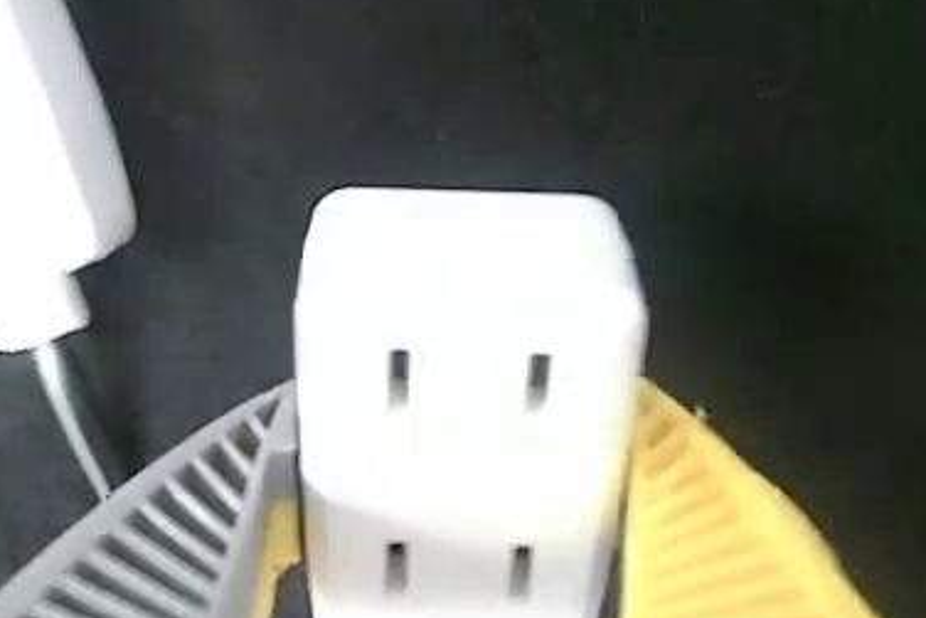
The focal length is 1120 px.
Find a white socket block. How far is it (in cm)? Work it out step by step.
Location: (466, 321)
Endpoints: (301, 439), (629, 439)
Size in pixels = 629 − 301 = 328 px
True size ≈ 3.1 cm
Depth = focal length × true size / size in pixels = 1120 × 3.1 / 328 = 10.6 cm
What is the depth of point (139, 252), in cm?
15.1
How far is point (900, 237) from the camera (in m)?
0.137
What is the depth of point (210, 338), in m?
0.150
